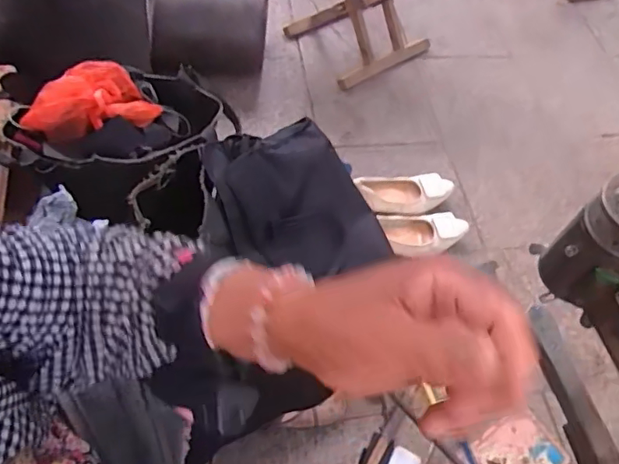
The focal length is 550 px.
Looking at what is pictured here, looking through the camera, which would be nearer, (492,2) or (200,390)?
(200,390)

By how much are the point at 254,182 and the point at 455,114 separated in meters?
0.67

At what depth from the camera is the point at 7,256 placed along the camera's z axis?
304 mm

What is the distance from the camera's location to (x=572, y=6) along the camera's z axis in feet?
4.98

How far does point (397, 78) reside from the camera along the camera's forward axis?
132.3 centimetres

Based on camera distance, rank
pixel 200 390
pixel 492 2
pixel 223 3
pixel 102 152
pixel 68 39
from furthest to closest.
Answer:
1. pixel 492 2
2. pixel 223 3
3. pixel 68 39
4. pixel 102 152
5. pixel 200 390

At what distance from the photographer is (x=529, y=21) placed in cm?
144.6

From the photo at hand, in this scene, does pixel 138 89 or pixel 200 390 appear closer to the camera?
pixel 200 390

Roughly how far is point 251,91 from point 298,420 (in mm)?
764

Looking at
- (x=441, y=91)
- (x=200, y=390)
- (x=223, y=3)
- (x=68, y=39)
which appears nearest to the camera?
(x=200, y=390)

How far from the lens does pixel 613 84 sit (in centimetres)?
132.2

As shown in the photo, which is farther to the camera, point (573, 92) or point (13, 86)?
point (573, 92)

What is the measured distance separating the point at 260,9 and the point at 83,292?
3.386 feet

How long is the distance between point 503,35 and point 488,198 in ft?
1.78

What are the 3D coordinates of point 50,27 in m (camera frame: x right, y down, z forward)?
(-0.481, -0.380, 1.013)

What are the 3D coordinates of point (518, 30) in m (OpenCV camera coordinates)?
(0.547, -0.527, 1.428)

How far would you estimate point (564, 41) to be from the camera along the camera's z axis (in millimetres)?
1423

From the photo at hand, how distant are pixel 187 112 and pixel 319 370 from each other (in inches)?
30.79

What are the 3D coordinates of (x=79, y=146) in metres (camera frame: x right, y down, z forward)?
(-0.353, -0.131, 0.839)

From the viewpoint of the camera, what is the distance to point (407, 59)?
1351 millimetres

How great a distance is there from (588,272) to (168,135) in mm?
764

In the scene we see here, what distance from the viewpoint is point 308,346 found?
0.25 m

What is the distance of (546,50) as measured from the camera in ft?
4.58
